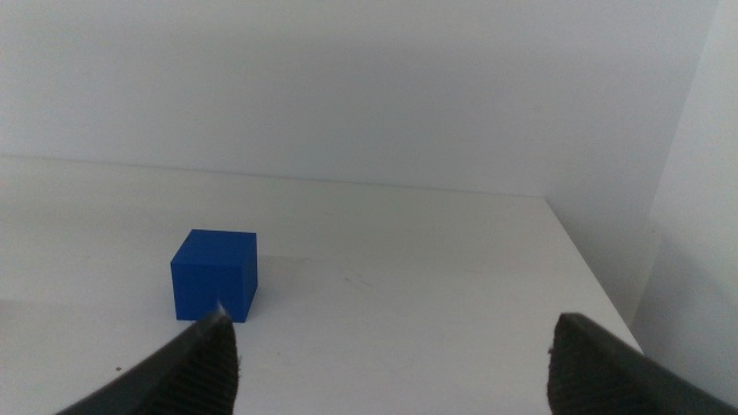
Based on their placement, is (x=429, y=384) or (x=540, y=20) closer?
(x=429, y=384)

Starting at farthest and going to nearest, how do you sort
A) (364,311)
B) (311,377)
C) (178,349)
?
(364,311), (311,377), (178,349)

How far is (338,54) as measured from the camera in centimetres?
59.2

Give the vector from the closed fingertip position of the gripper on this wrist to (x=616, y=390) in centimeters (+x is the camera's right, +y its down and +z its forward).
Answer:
(3.7, -0.1, -2.8)

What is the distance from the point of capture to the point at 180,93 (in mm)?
618

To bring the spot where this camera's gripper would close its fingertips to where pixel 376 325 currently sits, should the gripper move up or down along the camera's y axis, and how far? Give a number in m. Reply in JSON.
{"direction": "down", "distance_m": 0.057}

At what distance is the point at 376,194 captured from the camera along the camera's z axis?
0.634 meters

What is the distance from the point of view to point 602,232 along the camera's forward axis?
674 millimetres

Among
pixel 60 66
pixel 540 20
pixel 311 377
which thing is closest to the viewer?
pixel 311 377

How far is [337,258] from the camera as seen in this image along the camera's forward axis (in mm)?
490

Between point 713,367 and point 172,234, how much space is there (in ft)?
1.833

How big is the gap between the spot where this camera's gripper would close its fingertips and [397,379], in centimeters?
24.7

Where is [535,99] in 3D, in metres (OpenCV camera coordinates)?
(0.202, -0.128, 0.605)

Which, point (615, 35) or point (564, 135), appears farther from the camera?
point (564, 135)

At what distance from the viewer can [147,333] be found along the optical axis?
1.235 feet

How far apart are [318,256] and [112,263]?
180 millimetres

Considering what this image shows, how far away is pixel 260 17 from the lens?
0.578 metres

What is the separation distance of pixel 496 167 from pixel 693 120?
218 millimetres

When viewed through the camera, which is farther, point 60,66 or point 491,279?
point 60,66

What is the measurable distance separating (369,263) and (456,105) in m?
0.236

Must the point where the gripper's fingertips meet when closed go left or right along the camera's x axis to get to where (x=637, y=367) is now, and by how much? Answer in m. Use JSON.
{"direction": "right", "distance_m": 0.040}

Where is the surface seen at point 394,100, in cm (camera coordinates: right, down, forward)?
(3.9, -12.8, 61.1)

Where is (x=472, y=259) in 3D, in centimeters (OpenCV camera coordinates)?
(10.7, 4.8, 50.5)

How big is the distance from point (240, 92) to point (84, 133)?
0.671ft

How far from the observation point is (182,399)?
87 mm

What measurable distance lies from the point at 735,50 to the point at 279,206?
0.498 meters

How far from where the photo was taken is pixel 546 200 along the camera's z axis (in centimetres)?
65.9
